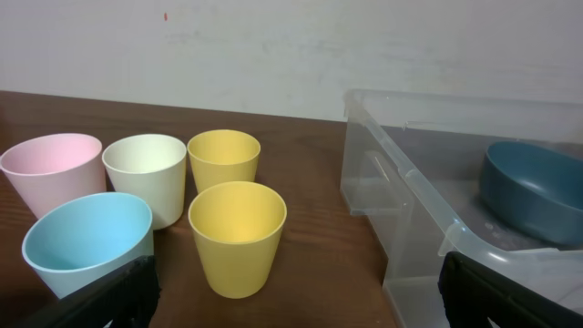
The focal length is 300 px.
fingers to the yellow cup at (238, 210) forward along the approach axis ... 0.16 meters
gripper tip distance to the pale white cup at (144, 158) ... 0.28 meters
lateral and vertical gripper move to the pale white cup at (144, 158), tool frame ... left 0.16 meters, down 0.06 meters
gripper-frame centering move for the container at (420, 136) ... right 0.18 meters, down 0.07 meters
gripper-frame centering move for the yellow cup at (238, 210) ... left 0.05 meters, down 0.09 meters
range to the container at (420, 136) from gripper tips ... 0.37 meters
